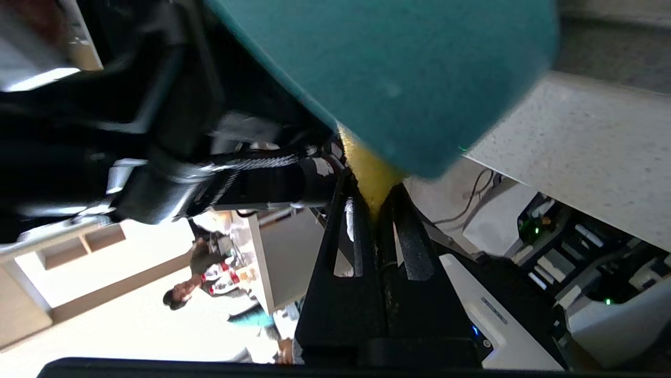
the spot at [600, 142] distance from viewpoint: 25.5 cm
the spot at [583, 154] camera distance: 26.8 cm
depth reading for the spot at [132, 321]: 329.7 cm
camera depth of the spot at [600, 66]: 27.5 cm
